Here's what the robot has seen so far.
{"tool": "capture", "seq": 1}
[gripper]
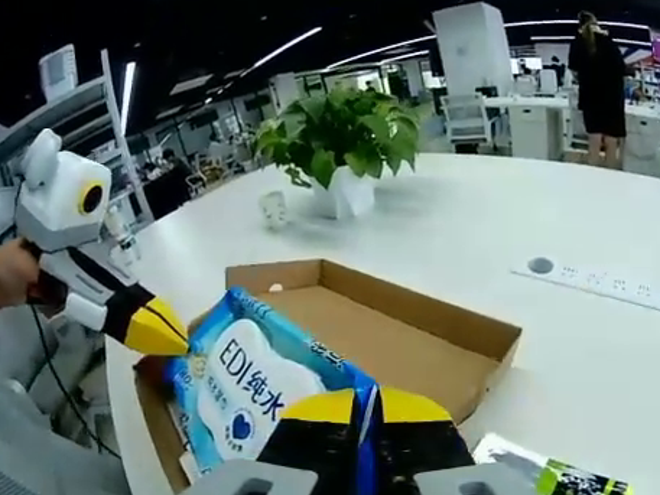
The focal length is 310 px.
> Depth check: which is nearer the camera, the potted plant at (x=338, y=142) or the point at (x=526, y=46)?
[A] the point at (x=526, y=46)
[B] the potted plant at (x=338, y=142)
B
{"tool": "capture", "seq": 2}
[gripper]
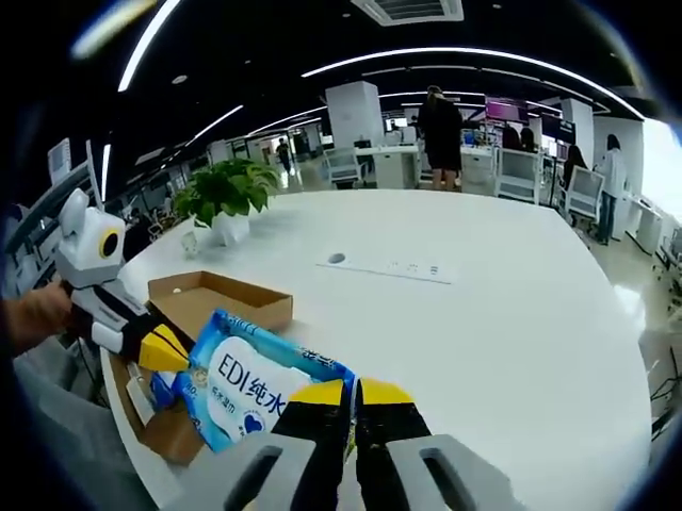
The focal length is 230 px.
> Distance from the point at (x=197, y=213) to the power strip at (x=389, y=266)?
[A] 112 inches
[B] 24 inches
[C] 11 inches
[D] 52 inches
B
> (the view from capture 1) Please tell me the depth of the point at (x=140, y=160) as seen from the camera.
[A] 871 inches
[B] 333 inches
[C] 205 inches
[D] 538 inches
C
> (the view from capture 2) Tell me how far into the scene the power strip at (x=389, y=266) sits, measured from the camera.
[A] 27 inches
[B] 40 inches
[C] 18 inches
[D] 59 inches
C
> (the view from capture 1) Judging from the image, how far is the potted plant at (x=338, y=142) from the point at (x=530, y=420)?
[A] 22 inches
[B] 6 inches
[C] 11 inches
A
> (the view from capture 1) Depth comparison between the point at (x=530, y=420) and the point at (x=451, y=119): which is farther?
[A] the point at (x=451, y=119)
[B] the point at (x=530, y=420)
A
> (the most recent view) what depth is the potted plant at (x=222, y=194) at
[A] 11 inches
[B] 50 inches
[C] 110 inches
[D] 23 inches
D
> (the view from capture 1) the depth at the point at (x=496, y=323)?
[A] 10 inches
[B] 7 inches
A
